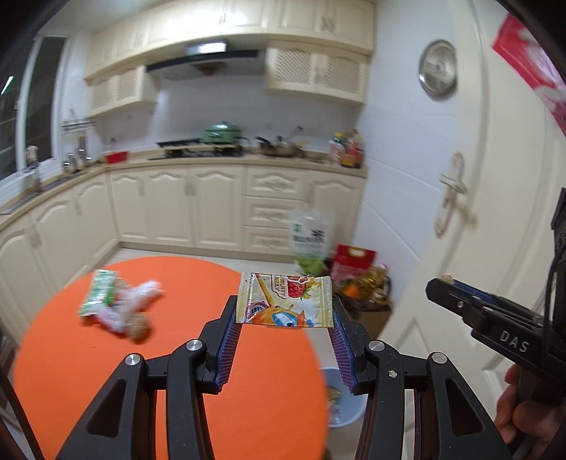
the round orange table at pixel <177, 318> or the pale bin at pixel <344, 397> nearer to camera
the round orange table
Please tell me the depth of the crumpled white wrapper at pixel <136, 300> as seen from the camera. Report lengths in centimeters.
30.4 cm
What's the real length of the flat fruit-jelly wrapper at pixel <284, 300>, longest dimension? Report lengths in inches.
1.8 in
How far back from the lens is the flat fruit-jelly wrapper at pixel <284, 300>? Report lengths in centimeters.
10.9 cm
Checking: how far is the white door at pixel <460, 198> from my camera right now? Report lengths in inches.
18.3 in
